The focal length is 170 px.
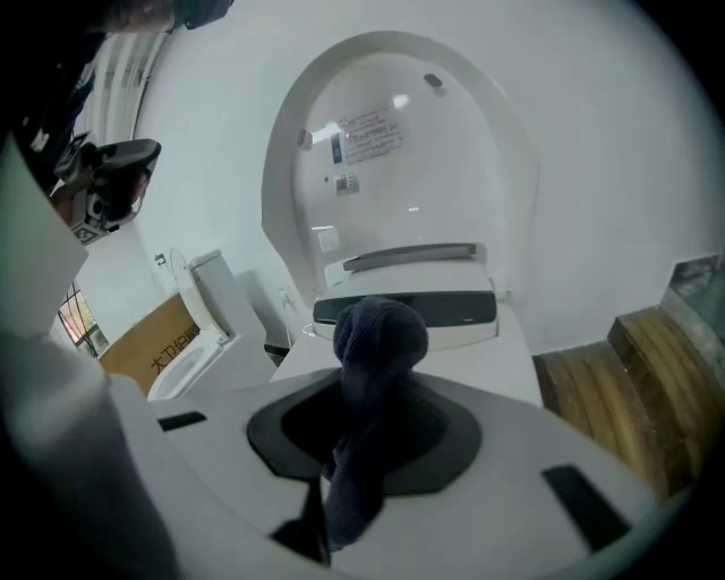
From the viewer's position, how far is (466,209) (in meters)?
0.219

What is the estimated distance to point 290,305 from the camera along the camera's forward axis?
2.343 feet

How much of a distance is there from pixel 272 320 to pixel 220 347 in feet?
1.040

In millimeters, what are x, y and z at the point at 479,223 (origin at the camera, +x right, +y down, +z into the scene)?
(165, -92, 218)

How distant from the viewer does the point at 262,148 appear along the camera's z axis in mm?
360

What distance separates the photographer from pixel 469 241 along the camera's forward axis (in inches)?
9.28

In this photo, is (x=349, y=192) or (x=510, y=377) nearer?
(x=510, y=377)

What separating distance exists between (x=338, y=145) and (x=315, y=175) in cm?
6.8

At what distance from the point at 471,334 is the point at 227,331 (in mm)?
787

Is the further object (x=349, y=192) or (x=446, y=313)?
(x=349, y=192)

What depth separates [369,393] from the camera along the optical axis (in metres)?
0.085

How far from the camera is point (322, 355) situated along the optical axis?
0.932 feet

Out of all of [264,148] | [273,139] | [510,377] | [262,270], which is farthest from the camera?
[262,270]

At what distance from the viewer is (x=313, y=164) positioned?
0.899ft

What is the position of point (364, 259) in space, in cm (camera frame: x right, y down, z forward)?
(-0.7, -6.0, 38.5)

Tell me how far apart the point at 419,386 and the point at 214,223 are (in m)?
0.936

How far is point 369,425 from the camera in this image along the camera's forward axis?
83 millimetres

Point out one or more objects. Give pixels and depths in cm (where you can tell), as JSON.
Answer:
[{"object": "dark strip", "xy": [410, 300], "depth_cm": 24.5}, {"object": "raised lid", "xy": [397, 147], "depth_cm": 21.7}, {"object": "cloth", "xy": [378, 340]}]
